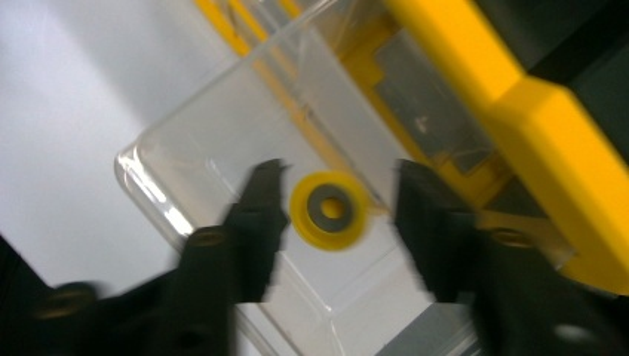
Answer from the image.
Q1. What distance separates the yellow disc from the camera in inches? No need to be exact.
A1. 3

Q2. 2 in wide hole, the yellow disc pass or not
Answer yes or no.
A2. Yes.

